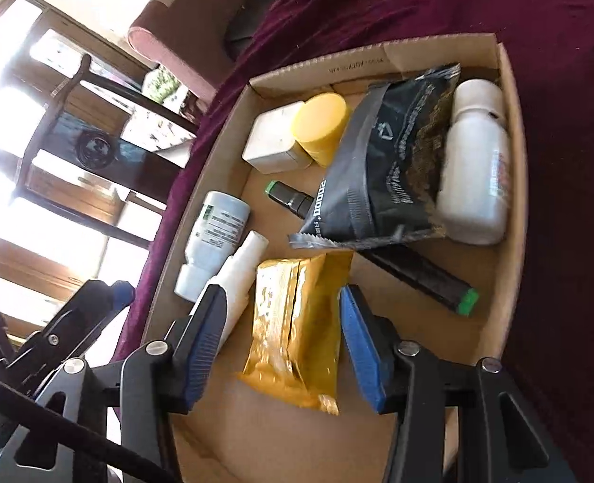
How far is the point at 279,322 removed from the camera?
13.8cm

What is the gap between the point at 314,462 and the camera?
0.425 feet

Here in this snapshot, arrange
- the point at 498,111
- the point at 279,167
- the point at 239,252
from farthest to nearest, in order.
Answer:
the point at 279,167, the point at 239,252, the point at 498,111

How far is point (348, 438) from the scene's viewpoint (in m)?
0.126

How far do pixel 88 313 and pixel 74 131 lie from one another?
0.711 metres

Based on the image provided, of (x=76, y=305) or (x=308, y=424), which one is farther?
(x=308, y=424)

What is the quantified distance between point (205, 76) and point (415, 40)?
3.941ft

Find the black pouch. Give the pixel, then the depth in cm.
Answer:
(385, 173), 11.6 cm

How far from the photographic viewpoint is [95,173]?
1.968ft

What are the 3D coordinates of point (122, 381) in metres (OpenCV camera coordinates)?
(-0.045, 0.038, 0.060)

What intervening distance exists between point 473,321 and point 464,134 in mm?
83

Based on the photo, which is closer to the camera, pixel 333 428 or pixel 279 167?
pixel 333 428

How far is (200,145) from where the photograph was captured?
0.928 ft

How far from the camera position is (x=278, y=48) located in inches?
10.66

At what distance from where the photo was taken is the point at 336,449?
127 mm

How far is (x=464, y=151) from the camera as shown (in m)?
0.107

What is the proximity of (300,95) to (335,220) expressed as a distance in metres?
0.142

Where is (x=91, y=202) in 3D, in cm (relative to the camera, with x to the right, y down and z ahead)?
(-199.8, -34.2, 231.5)
